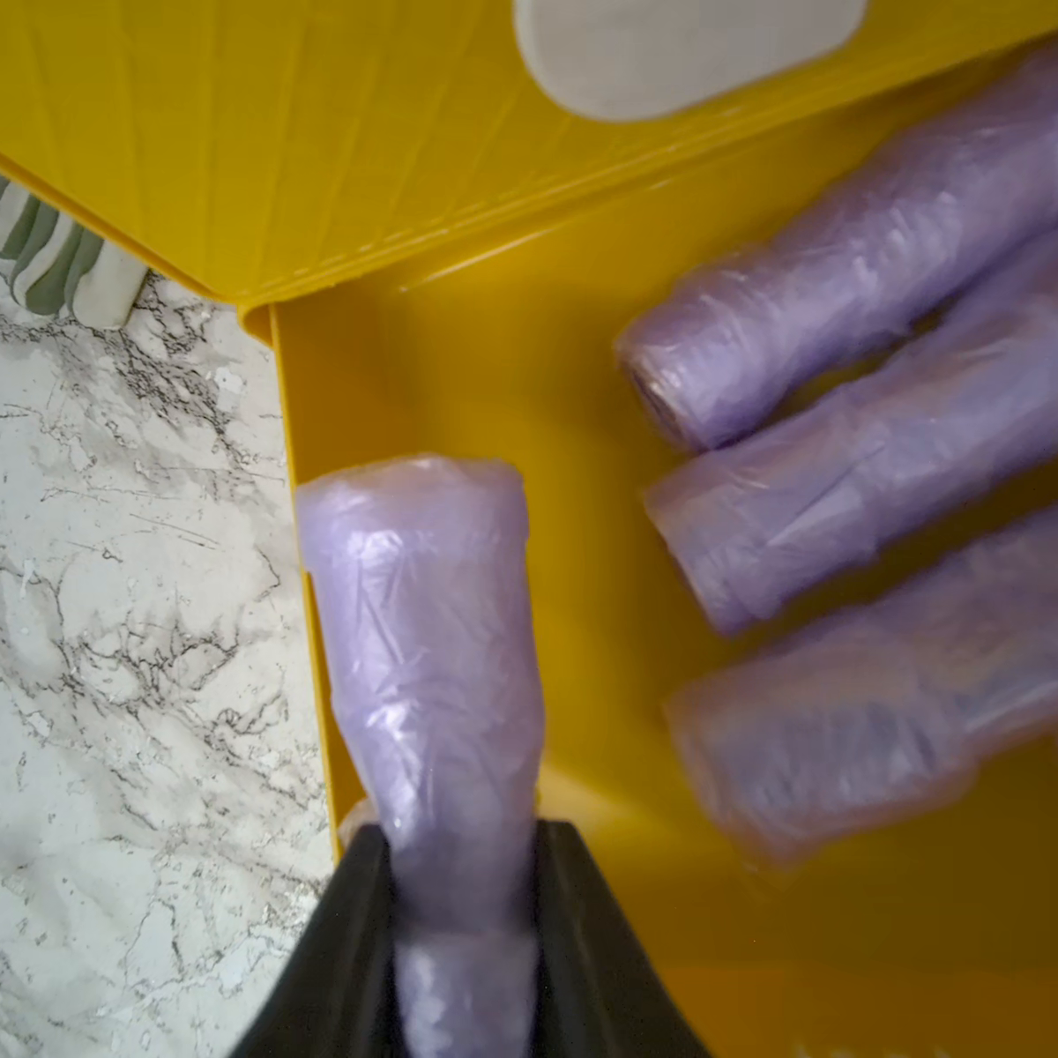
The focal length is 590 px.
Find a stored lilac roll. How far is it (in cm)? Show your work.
Position in the image: (1018, 163)
Edge pixels: (859, 169), (940, 300)
Size in the image = √((940 - 859)² + (300 - 169)²) = 154 px
Physical size ≈ 3.0 cm
Distance from the camera = focal length × physical size / size in the image = 590 × 3.0 / 154 = 11.5 cm
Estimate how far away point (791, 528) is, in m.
0.118
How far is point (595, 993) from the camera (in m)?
0.060
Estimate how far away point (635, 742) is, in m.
0.154
